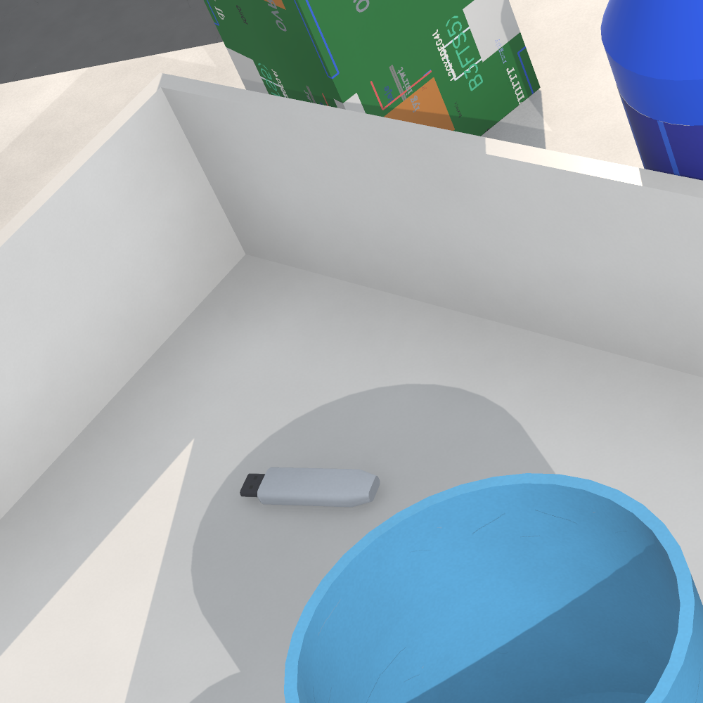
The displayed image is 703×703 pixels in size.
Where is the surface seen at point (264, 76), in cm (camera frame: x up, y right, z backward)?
(9.3, -2.9, -71.4)

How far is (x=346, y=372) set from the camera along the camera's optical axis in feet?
2.12

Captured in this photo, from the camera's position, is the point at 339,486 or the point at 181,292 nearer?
the point at 339,486

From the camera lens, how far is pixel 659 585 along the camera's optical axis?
0.47 m

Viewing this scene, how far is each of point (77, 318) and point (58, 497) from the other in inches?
2.20

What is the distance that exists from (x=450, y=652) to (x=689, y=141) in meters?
0.14

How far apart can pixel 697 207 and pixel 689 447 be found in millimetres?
73

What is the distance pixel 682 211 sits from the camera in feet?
1.78

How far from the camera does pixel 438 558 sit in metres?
0.49

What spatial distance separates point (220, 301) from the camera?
69.6cm

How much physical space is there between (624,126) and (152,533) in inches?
8.14

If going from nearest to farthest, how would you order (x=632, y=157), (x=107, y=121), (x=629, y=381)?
(x=629, y=381), (x=632, y=157), (x=107, y=121)

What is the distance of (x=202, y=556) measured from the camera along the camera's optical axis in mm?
611

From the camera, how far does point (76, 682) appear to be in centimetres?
59.2

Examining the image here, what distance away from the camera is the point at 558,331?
2.042 feet

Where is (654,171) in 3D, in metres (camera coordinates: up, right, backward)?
(0.047, 0.079, -0.549)

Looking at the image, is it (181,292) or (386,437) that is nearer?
(386,437)

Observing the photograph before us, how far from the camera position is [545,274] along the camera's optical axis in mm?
605

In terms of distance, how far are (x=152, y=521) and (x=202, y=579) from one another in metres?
0.03

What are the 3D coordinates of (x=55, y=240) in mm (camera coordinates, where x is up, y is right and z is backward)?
(34, -91, -646)

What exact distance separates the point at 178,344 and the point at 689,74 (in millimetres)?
224

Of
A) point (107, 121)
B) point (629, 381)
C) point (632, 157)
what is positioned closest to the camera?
point (629, 381)
